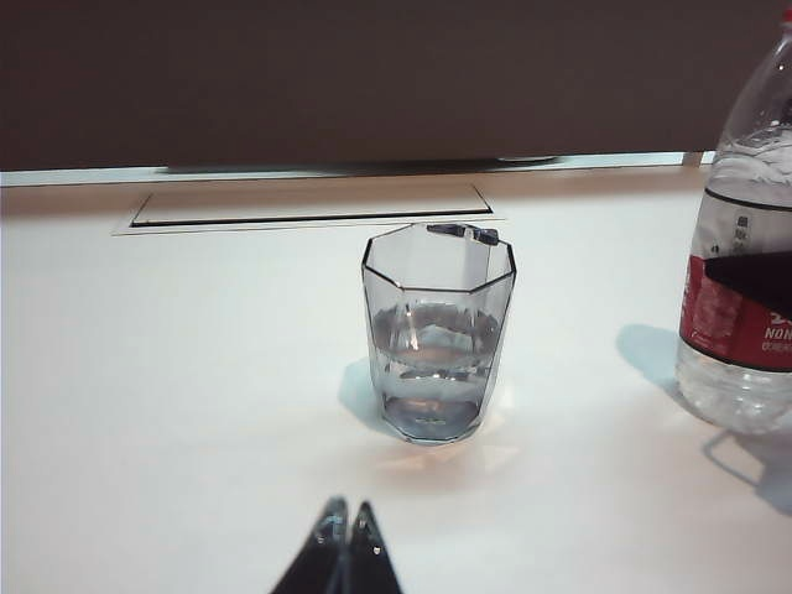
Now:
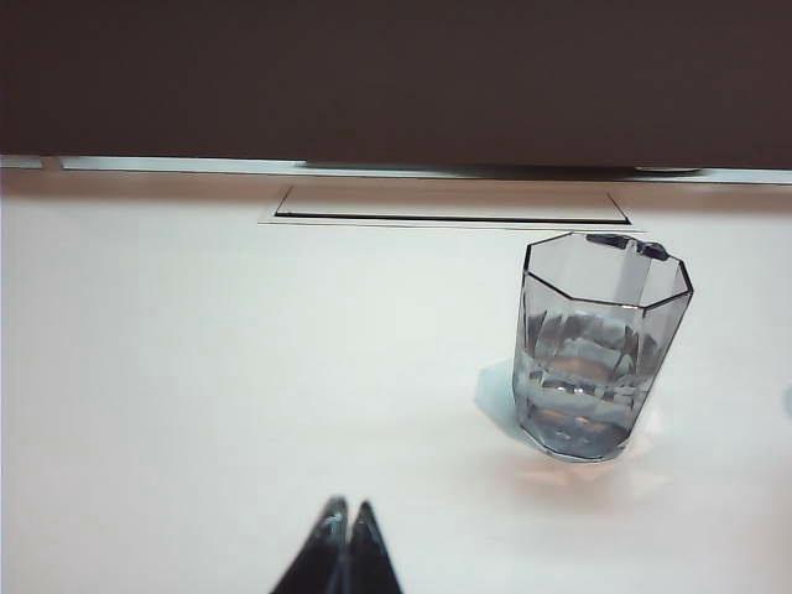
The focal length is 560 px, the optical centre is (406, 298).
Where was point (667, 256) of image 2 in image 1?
[498, 241]
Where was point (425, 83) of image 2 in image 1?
[281, 82]
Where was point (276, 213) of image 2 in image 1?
[132, 223]
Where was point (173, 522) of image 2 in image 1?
[8, 566]
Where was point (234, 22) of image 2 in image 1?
[66, 23]
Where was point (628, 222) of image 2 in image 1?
[490, 211]
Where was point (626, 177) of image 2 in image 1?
[489, 168]
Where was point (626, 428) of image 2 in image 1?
[477, 406]
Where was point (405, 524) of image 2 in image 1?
[263, 532]
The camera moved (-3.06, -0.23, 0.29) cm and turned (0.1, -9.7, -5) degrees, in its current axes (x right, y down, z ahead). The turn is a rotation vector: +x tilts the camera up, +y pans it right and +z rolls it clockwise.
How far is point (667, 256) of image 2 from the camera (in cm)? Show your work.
Match in image 1: (498, 241)
Lens distortion: small
Corrected for the turn = (498, 241) rotated by (-0.1, 9.7, 5) degrees = (604, 252)
Shift in x = 604 - 667 = -63 px
Pixels from centre = 604 - 406 = 198 px
Depth = (focal length · move right - pixels from centre · move ahead) / shift = (560 · (-3.06) - 198 · 0.29) / (-63) = (-1713.6 - 57.42) / (-63) = -1771.02 / (-63) = 28.1 cm
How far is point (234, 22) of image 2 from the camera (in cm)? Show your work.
Match in image 1: (66, 23)
Lens distortion: small
Corrected for the turn = (66, 23) rotated by (-0.1, 9.7, 5) degrees = (207, 23)
Shift in x = 207 - 234 = -27 px
Pixels from centre = 207 - 406 = -199 px
Depth = (focal length · move right - pixels from centre · move ahead) / shift = (560 · (-3.06) - (-199) · 0.29) / (-27) = (-1713.6 - (-57.71)) / (-27) = -1655.89 / (-27) = 61.3 cm
